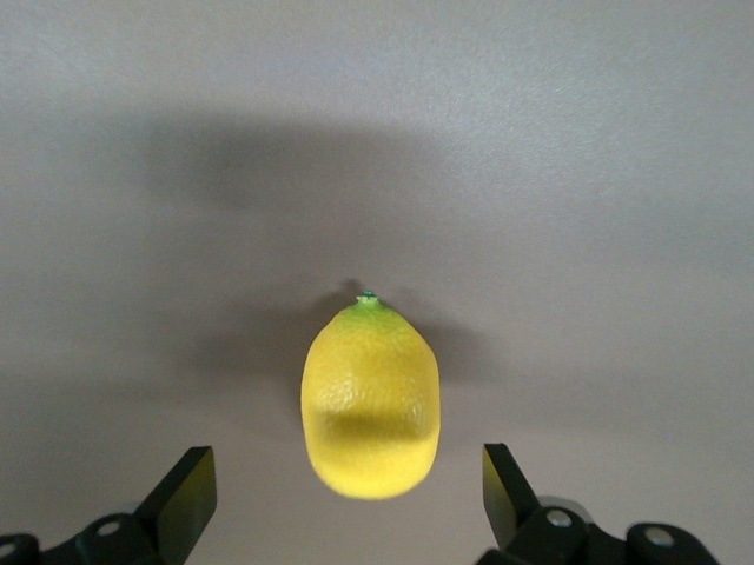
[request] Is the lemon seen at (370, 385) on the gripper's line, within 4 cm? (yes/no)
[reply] yes
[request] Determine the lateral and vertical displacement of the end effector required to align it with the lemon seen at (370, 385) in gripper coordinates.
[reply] Right 7 mm and up 22 mm.
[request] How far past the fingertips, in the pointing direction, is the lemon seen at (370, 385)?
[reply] 7 mm.
